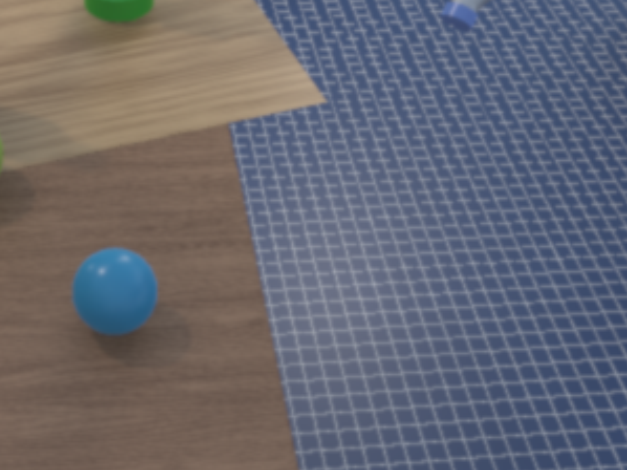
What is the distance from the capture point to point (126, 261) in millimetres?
762

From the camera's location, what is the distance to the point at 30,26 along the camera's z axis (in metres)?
1.063

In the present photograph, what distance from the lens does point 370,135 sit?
2.225m

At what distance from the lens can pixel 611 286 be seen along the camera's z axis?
78.54 inches
